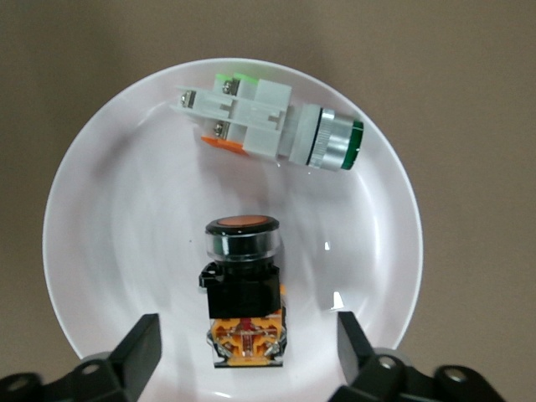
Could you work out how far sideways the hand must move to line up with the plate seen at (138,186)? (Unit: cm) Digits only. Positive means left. 5.8
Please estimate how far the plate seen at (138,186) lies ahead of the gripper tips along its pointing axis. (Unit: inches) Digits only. 0.5
